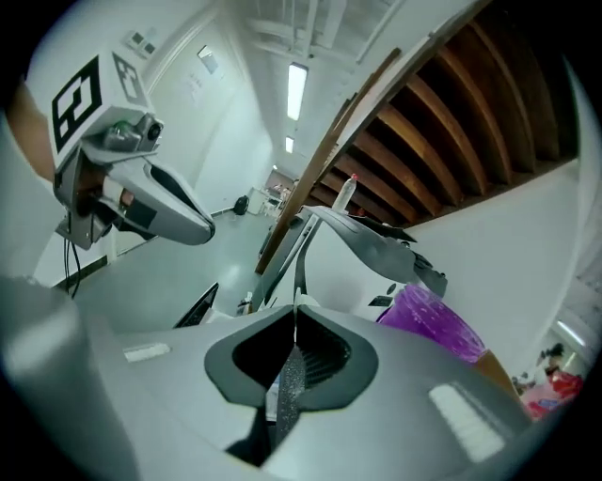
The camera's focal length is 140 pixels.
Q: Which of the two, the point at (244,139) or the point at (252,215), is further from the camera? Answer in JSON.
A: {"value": "point at (252,215)"}
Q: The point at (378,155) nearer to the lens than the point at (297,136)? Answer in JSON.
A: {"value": true}
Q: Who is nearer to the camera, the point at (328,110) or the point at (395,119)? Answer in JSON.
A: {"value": "point at (395,119)"}
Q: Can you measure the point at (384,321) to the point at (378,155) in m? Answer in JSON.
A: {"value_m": 1.18}
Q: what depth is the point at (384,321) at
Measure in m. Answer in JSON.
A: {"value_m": 0.19}
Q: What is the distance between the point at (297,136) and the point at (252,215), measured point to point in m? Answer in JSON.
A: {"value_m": 2.49}
